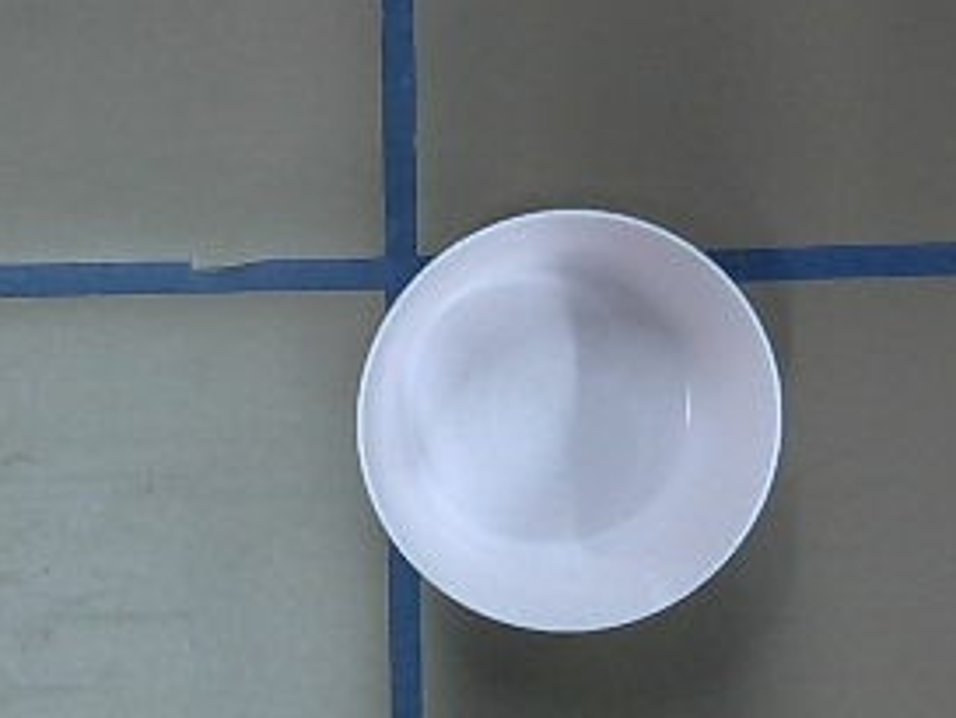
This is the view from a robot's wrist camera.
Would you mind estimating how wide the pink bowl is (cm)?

11.9

